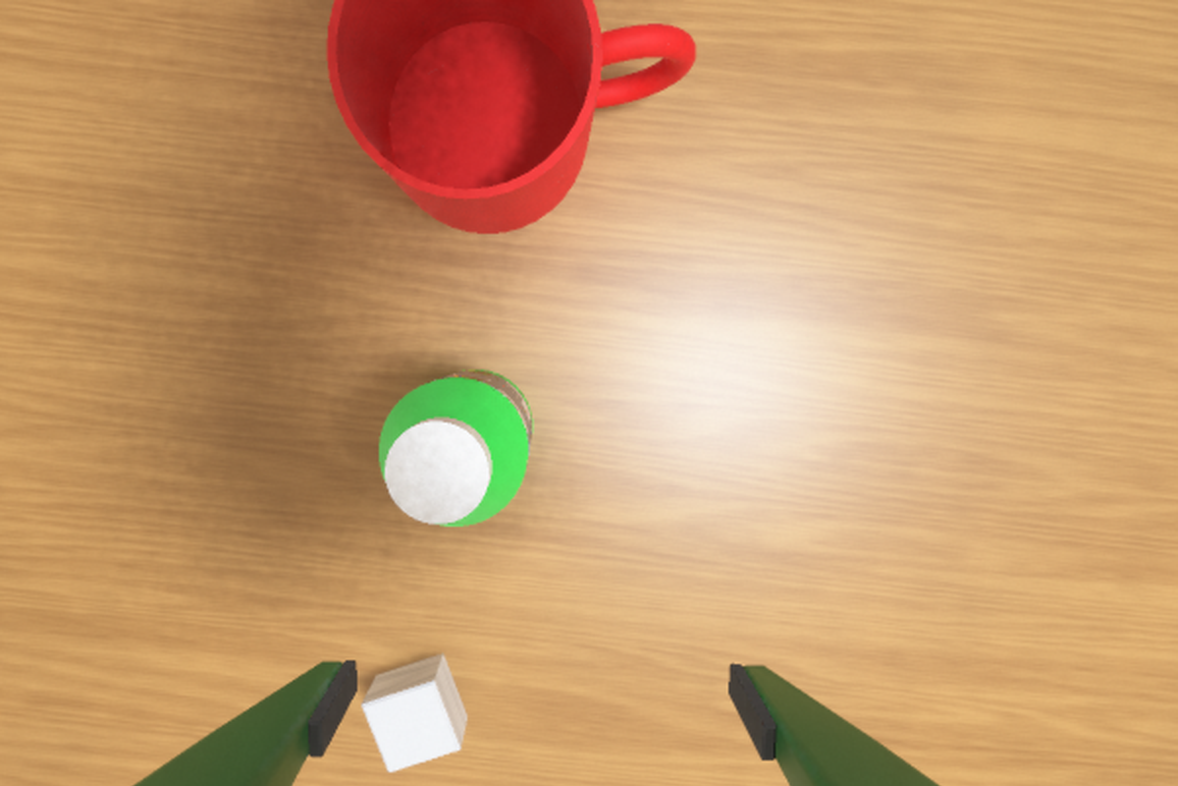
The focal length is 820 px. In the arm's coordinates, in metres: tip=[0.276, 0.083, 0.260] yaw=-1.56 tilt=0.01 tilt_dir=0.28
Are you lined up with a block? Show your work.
Block: at (415, 714)
Where the gripper would land: (546, 492)
Offset right in the image ≈ -0.056 m
Offset up in the image ≈ -0.091 m
Image right, in the arm's axes = (cos(yaw), sin(yaw)) = (cos(-1.56), sin(-1.56)) = (0.011, -1.000)
Image up, in the arm's axes = (-sin(yaw), cos(yaw)) = (1.000, 0.011)
Move = offset right × image right + offset up × image up = -0.056 × (0.011, -1.000) + (-0.091) × (1.000, 0.011) = (-0.092, 0.055) m
New position = tip + move = (0.276, 0.083) + (-0.092, 0.055) = (0.184, 0.138) m
Distance to move = √((-0.092)² + 0.055²) = 0.107 m
Lined up (within 0.02 m)? 0.107 ≥ 0.02, so no
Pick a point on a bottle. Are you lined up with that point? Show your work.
Bottle: at (452, 452)
Where the gripper would land: (546, 492)
Offset right in the image ≈ -0.027 m
Offset up in the image ≈ 0.035 m
Image right, in the arm's axes = (cos(yaw), sin(yaw)) = (cos(-1.56), sin(-1.56)) = (0.011, -1.000)
Image up, in the arm's axes = (-sin(yaw), cos(yaw)) = (1.000, 0.011)
Move = offset right × image right + offset up × image up = -0.027 × (0.011, -1.000) + 0.035 × (1.000, 0.011) = (0.035, 0.027) m
New position = tip + move = (0.276, 0.083) + (0.035, 0.027) = (0.311, 0.110) m
Distance to move = √(0.035² + 0.027²) = 0.044 m
Lined up (within 0.02 m)? 0.044 ≥ 0.02, so no
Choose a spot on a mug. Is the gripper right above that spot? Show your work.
Mug: at (487, 97)
Where the gripper would land: (546, 492)
Offset right in the image ≈ -0.026 m
Offset up in the image ≈ 0.167 m
Image right, in the arm's axes = (cos(yaw), sin(yaw)) = (cos(-1.56), sin(-1.56)) = (0.011, -1.000)
Image up, in the arm's axes = (-sin(yaw), cos(yaw)) = (1.000, 0.011)
Move = offset right × image right + offset up × image up = -0.026 × (0.011, -1.000) + 0.167 × (1.000, 0.011) = (0.167, 0.028) m
New position = tip + move = (0.276, 0.083) + (0.167, 0.028) = (0.443, 0.111) m
Distance to move = √(0.167² + 0.028²) = 0.169 m
Lined up (within 0.02 m)? 0.169 ≥ 0.02, so no
